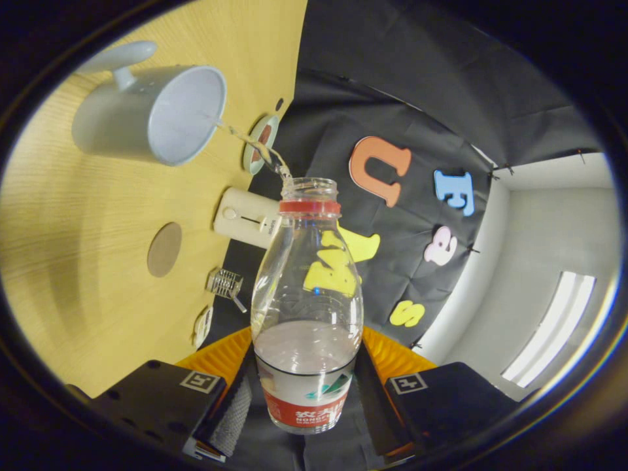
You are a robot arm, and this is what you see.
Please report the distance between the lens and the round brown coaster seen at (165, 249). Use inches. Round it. Looks like 13 inches.
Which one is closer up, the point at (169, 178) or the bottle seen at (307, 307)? The bottle seen at (307, 307), I think.
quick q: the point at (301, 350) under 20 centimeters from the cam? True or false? true
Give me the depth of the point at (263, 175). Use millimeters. Depth: 800 millimeters.
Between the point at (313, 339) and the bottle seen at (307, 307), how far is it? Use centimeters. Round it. Roughly 2 centimeters.
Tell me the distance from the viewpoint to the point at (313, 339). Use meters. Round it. Estimated at 0.09 meters.
